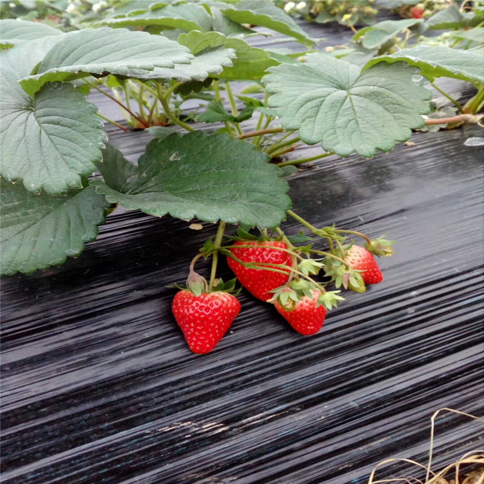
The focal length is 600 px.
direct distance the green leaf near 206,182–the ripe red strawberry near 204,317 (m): 0.07
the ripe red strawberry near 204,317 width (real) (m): 0.03
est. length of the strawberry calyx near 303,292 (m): 0.04
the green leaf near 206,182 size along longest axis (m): 0.10
